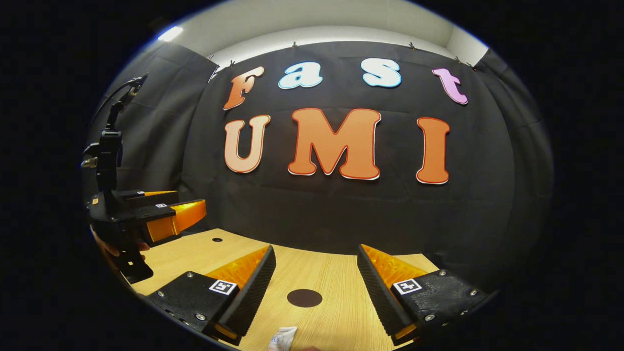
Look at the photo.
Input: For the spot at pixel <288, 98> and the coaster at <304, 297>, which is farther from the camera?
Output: the spot at pixel <288, 98>
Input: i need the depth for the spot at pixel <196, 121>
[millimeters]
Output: about 830 millimeters
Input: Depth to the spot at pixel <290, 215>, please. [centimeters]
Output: about 64.5 centimeters
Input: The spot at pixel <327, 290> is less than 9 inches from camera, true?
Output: nope
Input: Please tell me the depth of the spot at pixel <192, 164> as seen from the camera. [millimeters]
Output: about 836 millimeters
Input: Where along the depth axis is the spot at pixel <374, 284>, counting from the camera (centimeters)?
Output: about 7.9 centimeters
